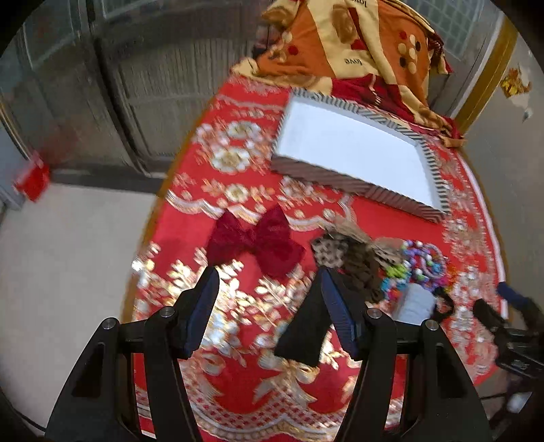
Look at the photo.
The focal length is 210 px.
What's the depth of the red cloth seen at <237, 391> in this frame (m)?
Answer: The camera sees the red cloth seen at <237, 391> at a depth of 0.168 m.
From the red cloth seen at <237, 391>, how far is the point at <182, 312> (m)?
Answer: In the real scene, the red cloth seen at <237, 391> and the point at <182, 312> are separated by 0.170 m, point to point.
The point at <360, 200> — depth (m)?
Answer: The range from the camera to the point at <360, 200> is 0.299 m.
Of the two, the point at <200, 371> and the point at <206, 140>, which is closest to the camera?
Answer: The point at <200, 371> and the point at <206, 140> differ in depth, and the closer of them is the point at <200, 371>.
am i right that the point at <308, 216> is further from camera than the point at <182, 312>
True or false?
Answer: true
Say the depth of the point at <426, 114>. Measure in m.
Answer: The camera depth at the point at <426, 114> is 0.444 m.
